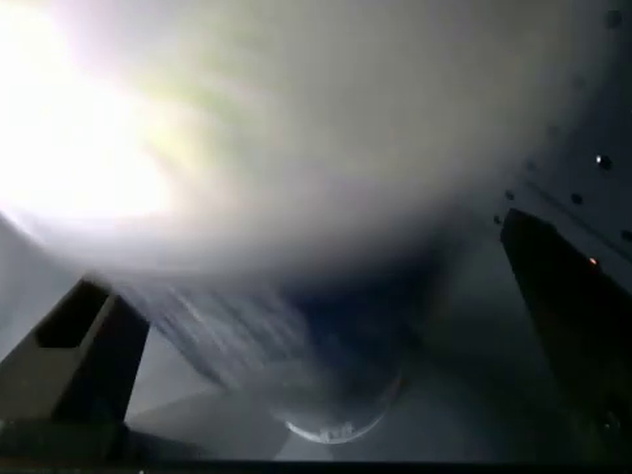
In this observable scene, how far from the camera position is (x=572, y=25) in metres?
0.166

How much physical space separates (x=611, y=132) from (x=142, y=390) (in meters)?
0.249

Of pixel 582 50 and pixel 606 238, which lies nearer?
pixel 582 50

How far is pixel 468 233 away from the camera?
259 millimetres

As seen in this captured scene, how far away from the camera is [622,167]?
0.182 metres

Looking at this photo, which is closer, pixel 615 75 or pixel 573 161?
pixel 615 75

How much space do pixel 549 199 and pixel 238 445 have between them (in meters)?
0.196

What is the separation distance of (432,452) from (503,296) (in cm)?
9.1

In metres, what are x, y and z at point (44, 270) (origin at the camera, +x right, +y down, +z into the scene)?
(-0.173, 0.021, 0.271)

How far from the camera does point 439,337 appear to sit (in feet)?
0.759

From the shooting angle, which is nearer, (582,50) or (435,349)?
(582,50)

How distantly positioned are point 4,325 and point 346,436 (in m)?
0.208

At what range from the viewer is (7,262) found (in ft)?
0.900

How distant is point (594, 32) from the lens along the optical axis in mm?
161

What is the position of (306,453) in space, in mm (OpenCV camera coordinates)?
(-5, 104, 207)

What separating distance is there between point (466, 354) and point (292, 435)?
0.097 m

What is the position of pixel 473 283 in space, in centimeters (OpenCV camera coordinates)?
(8.8, 2.6, 24.5)

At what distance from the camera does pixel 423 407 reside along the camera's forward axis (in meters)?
0.215

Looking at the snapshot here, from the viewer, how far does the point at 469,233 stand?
0.850 feet

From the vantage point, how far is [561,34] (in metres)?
0.170

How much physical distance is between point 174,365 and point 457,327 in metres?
0.153
